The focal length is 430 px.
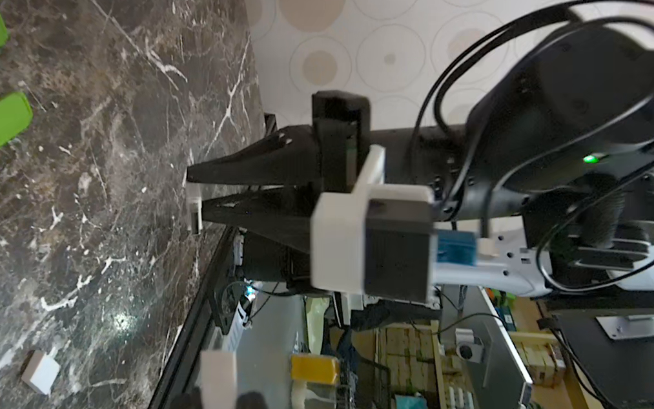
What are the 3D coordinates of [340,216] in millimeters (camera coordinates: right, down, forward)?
(3, 4, 179)

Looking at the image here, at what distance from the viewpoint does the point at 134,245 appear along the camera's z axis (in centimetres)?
32.6

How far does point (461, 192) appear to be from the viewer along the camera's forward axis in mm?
276

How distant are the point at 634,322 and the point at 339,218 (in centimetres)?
90.7

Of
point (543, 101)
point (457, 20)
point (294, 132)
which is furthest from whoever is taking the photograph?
point (457, 20)

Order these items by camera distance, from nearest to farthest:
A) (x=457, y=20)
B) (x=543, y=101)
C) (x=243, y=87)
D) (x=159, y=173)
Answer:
(x=543, y=101) → (x=159, y=173) → (x=243, y=87) → (x=457, y=20)

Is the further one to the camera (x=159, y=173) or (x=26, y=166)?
(x=159, y=173)

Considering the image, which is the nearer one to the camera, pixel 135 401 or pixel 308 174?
pixel 308 174

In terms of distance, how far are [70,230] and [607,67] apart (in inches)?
11.35

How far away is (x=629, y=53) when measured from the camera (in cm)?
21.9

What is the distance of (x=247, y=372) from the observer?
0.60 meters

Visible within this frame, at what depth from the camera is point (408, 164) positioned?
0.873 ft

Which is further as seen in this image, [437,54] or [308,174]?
[437,54]

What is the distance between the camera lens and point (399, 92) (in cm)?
77.2

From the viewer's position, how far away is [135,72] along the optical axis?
329 millimetres

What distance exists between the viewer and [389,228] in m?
0.17

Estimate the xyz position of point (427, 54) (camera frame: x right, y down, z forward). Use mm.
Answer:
(150, -224, 736)

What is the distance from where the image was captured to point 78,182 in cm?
25.8

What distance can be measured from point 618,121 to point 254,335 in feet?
1.72

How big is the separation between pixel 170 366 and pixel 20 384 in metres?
0.18

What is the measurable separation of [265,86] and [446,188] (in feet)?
1.85

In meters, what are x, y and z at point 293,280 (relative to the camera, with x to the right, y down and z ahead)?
(-0.044, 0.082, 0.523)

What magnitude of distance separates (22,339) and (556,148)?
0.907ft
